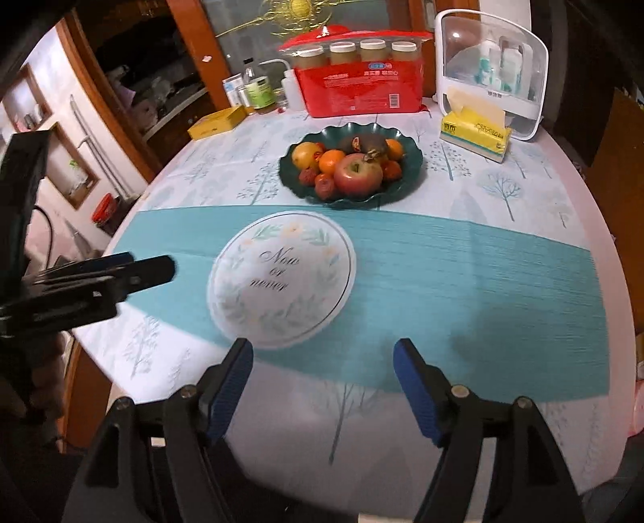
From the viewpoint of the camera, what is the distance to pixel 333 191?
12.64 inches

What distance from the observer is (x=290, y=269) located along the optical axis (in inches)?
12.08

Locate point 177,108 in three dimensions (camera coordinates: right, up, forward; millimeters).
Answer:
(-988, 1142, 1159)

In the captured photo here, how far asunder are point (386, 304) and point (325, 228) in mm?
135

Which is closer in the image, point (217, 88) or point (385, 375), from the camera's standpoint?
point (385, 375)

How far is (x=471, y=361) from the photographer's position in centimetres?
20.6

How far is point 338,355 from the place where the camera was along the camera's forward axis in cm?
24.1

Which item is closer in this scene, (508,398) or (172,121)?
(508,398)

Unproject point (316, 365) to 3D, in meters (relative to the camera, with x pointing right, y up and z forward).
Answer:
(-0.007, -0.090, 0.240)

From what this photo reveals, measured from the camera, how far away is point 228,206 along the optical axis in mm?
403

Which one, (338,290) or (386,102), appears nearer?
(338,290)

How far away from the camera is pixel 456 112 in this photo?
342 mm

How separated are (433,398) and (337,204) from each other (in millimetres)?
313

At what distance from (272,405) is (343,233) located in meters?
0.22

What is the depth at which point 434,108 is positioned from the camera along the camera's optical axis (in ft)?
1.56

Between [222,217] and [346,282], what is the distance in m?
0.25

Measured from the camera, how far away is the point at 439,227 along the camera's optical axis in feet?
0.96
